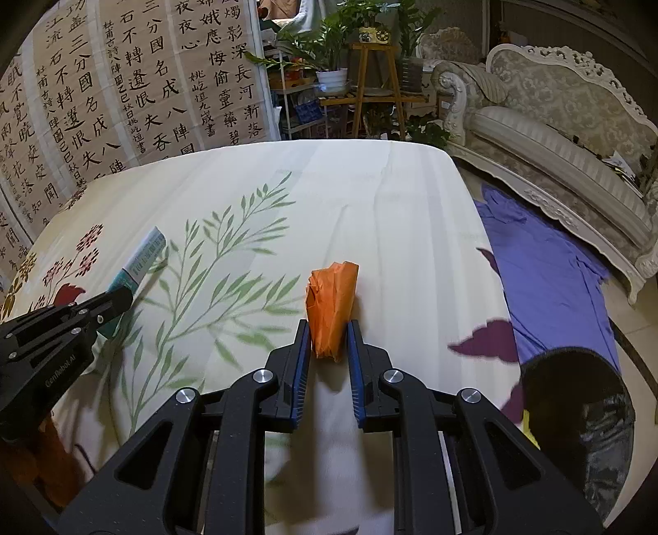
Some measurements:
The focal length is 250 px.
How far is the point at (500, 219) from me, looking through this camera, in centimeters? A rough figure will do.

109 cm.

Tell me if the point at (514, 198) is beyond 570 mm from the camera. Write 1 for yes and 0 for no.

1

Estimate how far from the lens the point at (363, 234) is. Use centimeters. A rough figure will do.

18 cm.

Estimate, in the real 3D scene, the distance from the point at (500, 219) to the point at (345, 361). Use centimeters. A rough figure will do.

133 cm.

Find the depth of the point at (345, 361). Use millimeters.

122 mm.

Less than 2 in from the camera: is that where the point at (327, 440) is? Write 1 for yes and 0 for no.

0

